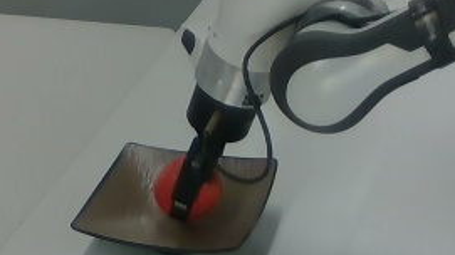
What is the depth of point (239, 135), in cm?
113.4
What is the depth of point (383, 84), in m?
0.944
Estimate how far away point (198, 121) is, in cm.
112.8
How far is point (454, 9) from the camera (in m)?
0.894
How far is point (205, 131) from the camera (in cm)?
112.9
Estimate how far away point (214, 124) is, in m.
1.119
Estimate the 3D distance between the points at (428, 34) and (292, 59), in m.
0.125
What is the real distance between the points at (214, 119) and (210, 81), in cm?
4.8
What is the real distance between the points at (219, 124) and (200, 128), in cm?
2.3
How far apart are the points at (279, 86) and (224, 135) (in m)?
0.159
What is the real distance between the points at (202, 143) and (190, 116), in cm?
3.3
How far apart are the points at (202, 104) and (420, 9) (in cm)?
28.4
